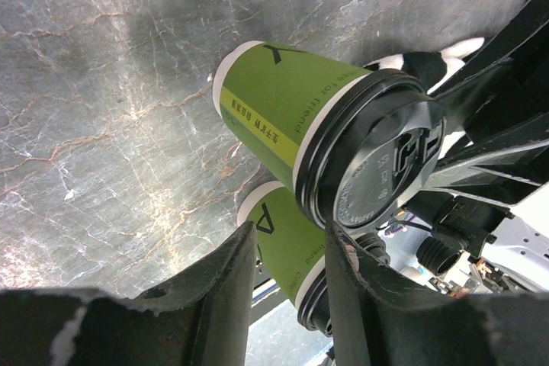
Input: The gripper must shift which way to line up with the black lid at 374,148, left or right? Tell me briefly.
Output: I'd say right.
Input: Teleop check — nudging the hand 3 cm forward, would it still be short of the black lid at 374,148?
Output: Nope.
